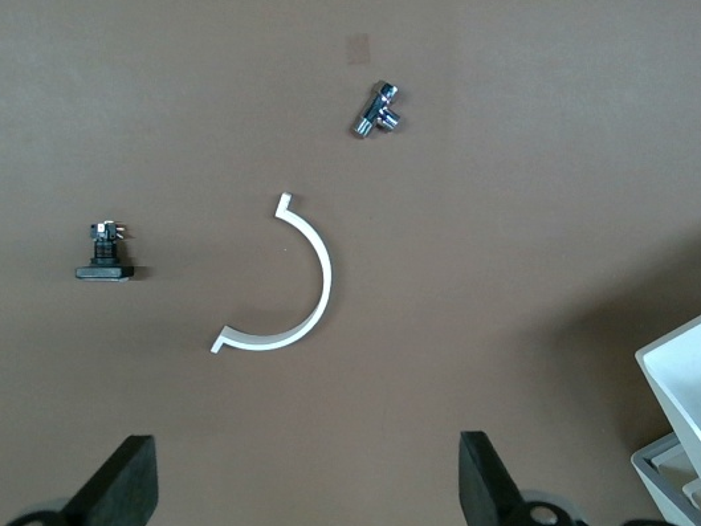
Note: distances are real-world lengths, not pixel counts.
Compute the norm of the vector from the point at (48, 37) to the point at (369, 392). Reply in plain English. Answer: As the crow flies, the point at (48, 37) to the point at (369, 392) is 52 cm.
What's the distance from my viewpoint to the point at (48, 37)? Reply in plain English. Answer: The depth of the point at (48, 37) is 52 cm.
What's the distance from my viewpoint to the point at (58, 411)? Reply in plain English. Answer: From where the picture was taken, the point at (58, 411) is about 60 cm away.
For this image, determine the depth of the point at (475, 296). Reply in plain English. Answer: In this image, the depth of the point at (475, 296) is roughly 58 cm.
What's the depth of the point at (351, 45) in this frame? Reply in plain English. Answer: Along the camera's viewing axis, the point at (351, 45) is 52 cm out.
